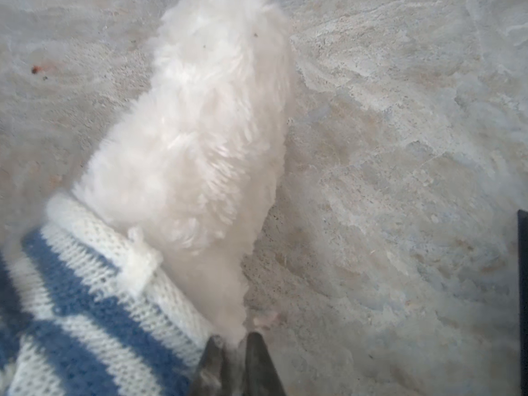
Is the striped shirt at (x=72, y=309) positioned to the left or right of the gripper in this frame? Left.
